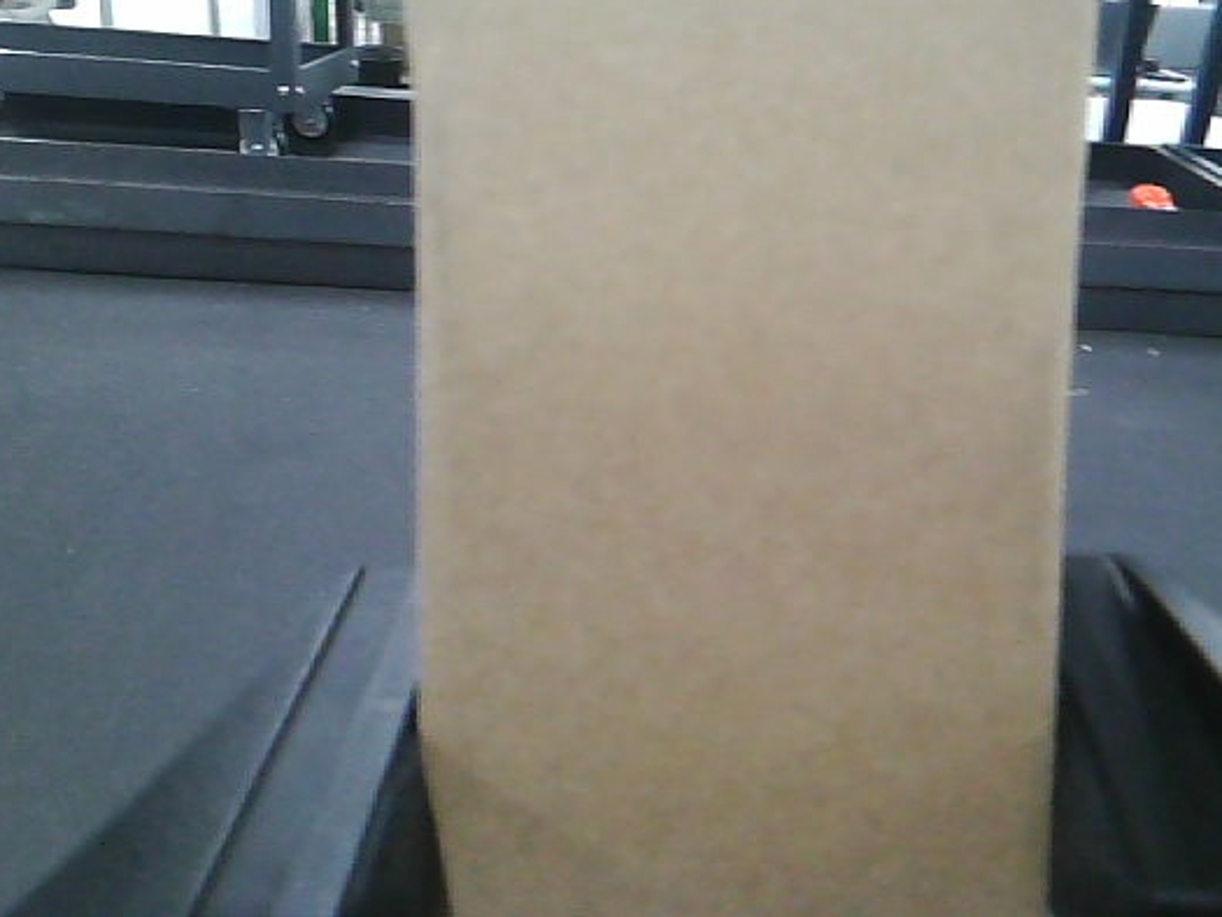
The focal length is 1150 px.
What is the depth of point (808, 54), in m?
0.09
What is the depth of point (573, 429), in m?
0.09
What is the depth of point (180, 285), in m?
1.01
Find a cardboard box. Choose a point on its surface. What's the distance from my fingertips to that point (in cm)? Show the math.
Where the fingertips would meet: at (719, 607), depth: about 12.0 cm
Cardboard box: at (743, 338), depth: about 9.2 cm
Forward = object depth - fingertip depth = 9.2 - 12.0 = -2.8 cm
Right of the fingertips: about 0.2 cm
Down from the fingertips: about -2.9 cm
Straight-line distance = sqrt(forward^2 + right^2 + down^2) = sqrt((-2.8)^2 + 0.2^2 + (-2.9)^2) = 4.0 cm
